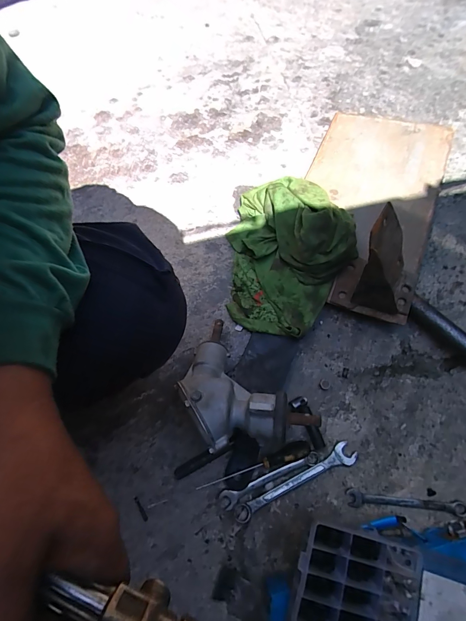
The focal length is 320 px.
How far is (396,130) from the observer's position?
77.2 centimetres

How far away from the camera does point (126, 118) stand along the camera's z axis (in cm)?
79.0

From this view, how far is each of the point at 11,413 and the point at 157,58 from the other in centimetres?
106.8

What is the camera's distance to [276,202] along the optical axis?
0.62m

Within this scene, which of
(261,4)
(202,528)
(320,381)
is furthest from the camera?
(261,4)

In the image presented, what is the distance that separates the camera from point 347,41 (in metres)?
0.96

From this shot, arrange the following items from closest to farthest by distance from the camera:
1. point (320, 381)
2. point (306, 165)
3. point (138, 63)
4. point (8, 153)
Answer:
1. point (8, 153)
2. point (320, 381)
3. point (306, 165)
4. point (138, 63)

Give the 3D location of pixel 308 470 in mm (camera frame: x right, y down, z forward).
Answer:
(116, 248, 492)

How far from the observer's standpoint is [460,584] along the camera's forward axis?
0.38 meters

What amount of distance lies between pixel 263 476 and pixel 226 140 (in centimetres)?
72.6

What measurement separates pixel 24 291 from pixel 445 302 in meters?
0.69

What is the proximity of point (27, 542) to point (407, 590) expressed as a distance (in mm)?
416

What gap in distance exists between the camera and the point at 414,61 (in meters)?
0.93

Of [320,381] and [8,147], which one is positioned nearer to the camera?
[8,147]

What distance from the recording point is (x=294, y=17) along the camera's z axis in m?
1.01

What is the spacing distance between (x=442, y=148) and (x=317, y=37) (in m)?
0.56

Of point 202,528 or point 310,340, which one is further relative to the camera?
point 310,340

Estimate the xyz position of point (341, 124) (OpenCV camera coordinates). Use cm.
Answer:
(27.3, -46.8, 79.9)

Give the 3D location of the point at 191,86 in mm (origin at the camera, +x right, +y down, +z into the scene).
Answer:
(-108, -590, 836)

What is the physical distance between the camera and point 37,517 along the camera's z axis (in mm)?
147

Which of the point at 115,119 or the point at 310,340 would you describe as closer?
the point at 310,340

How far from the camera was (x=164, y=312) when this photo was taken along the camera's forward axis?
26.5 cm

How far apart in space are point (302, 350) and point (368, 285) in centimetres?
16.0
